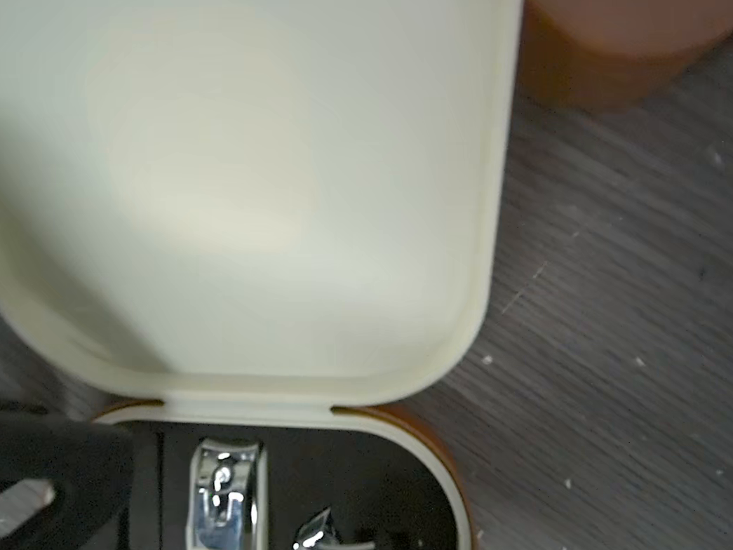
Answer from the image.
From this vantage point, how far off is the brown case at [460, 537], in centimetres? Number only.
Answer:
10.6
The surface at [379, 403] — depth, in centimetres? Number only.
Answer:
10.8
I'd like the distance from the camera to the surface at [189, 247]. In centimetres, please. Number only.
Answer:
9.1
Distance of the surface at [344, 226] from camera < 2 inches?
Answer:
nope
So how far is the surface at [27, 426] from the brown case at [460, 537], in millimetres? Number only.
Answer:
91
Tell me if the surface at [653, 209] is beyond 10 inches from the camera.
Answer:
nope
